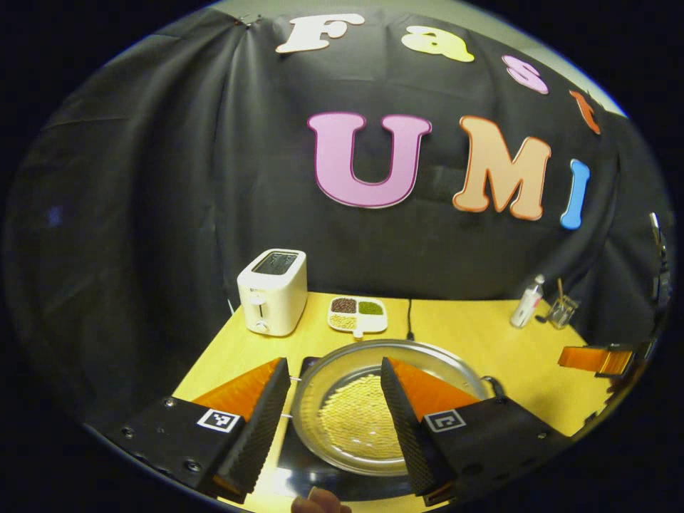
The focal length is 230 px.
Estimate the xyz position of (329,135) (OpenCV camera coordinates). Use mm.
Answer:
(-30, -346, 501)

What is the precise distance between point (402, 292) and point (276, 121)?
0.681 meters

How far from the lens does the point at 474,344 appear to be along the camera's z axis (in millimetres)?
474

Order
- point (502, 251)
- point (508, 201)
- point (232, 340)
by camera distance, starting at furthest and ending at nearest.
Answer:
1. point (502, 251)
2. point (508, 201)
3. point (232, 340)

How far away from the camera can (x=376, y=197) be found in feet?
1.846

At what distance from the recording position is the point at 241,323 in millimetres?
509

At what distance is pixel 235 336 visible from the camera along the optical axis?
462 mm

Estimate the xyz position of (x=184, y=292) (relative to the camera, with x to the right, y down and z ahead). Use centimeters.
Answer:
(-49.5, 12.6, 58.3)

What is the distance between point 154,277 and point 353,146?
0.673 m

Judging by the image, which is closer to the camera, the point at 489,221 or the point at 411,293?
the point at 489,221

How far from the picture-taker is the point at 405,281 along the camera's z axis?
2.202ft

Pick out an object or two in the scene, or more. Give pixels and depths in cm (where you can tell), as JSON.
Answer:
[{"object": "black induction cooktop", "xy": [301, 467]}, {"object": "white toaster", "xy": [272, 292], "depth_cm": 43.6}, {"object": "steel pot", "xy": [372, 357]}, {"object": "small loop handle", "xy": [494, 385], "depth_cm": 32.3}]

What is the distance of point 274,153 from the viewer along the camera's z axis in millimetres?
535

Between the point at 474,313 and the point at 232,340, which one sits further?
the point at 474,313

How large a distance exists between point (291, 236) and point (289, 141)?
0.996 ft

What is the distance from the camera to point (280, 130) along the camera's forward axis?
504 millimetres

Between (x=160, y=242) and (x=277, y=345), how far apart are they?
45.0cm

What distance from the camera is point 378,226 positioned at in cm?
59.7
